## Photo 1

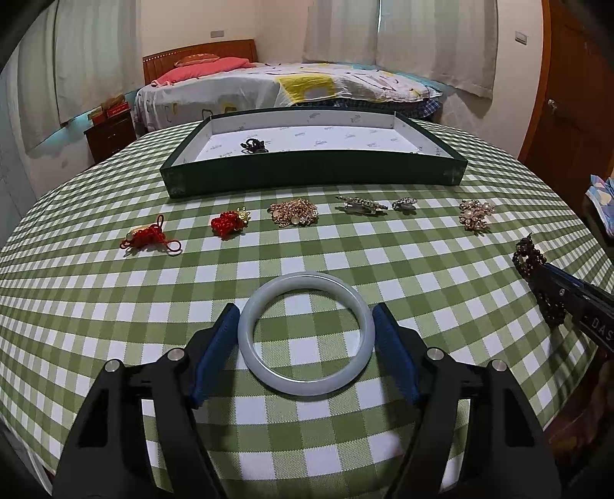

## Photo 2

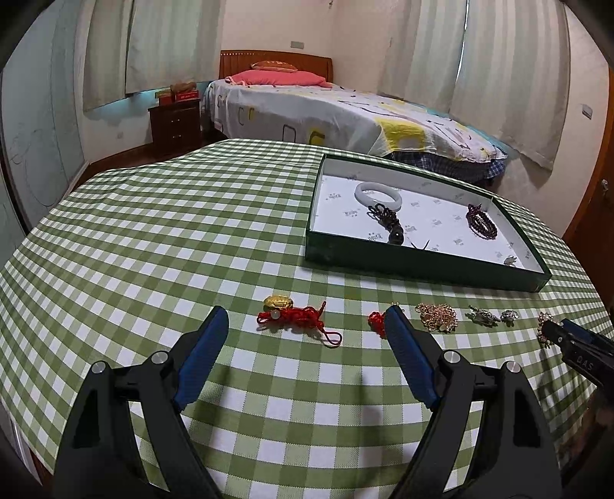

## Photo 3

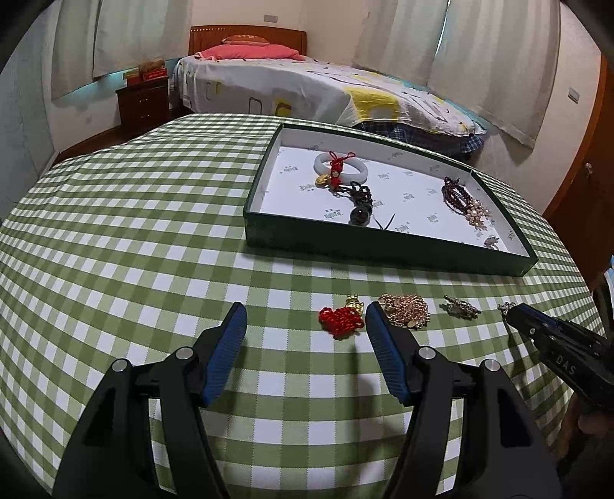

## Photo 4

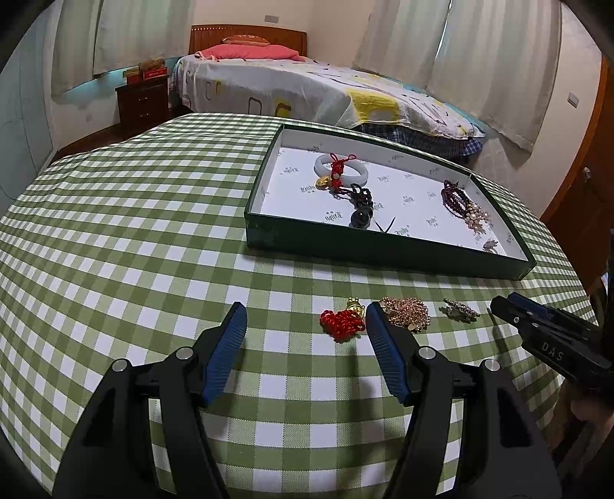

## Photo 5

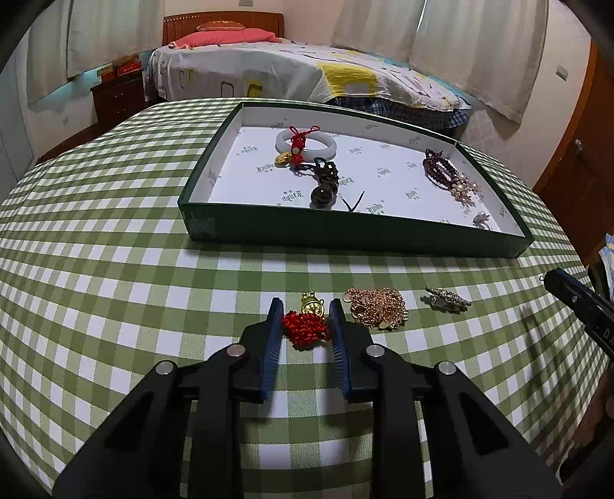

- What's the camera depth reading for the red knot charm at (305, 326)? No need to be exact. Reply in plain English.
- 5in or so.
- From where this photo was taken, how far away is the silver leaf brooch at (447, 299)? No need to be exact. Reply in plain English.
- It's roughly 5in from the lens.
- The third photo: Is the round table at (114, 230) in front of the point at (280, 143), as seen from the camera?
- Yes
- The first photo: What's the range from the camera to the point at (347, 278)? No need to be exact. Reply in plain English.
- Looks like 6in.
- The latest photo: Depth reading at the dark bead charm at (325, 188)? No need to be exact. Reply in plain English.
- Close to 7in.
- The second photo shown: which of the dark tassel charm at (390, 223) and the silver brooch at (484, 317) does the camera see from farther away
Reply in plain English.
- The dark tassel charm is the farther one.
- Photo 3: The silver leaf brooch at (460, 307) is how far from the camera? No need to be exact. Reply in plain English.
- 6in from the camera.
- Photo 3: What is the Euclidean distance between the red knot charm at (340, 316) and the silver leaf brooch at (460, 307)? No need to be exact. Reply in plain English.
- 4in or so.
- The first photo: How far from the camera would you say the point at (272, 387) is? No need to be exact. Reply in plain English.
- About 4in from the camera.
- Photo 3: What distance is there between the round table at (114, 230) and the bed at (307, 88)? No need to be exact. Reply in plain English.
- It comes to 23in.
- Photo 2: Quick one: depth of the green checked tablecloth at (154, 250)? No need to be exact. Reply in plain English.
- 8in.
